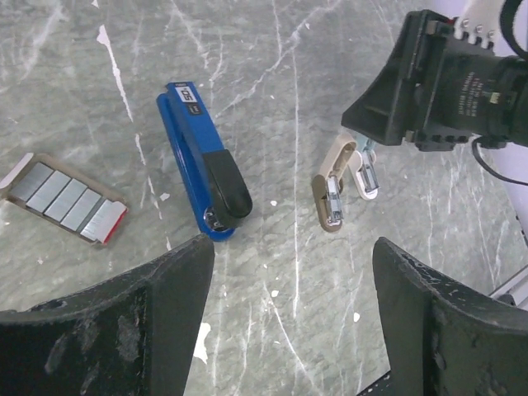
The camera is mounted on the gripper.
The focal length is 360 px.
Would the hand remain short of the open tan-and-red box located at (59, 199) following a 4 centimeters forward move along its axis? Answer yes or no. Yes.
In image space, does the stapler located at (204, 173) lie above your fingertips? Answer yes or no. Yes.
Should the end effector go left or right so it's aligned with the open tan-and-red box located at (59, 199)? Left.
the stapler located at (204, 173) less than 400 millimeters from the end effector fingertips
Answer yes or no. Yes.
